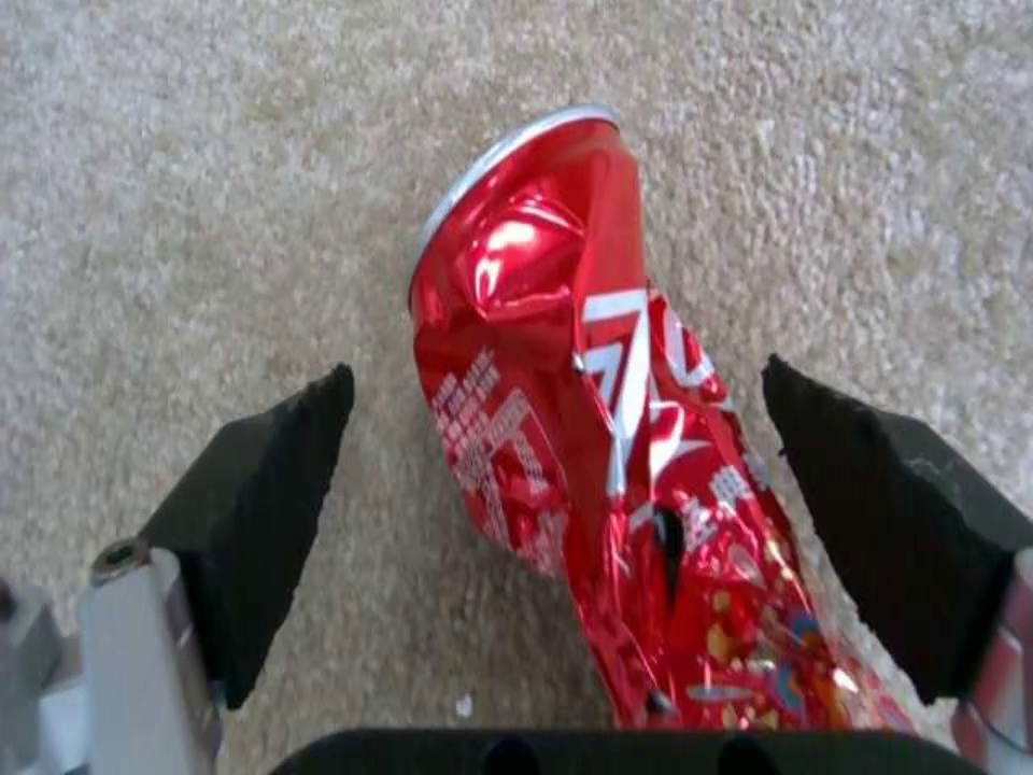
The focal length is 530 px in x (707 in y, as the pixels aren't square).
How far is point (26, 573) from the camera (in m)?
0.13
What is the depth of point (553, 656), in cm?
12.0
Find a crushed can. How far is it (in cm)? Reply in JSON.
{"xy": [603, 451], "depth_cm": 8.3}
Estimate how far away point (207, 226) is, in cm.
15.2
